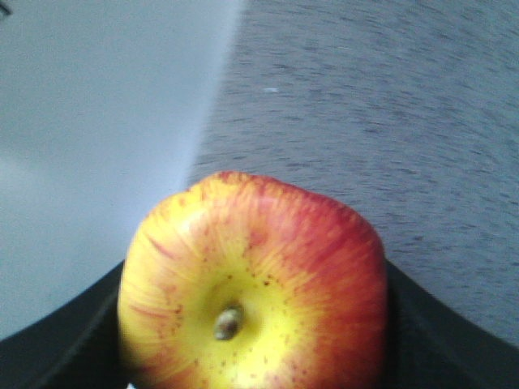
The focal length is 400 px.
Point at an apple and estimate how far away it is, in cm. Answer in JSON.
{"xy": [255, 284], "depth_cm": 8.7}
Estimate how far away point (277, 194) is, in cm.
8.9
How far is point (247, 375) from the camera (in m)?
0.084
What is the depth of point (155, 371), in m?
0.086
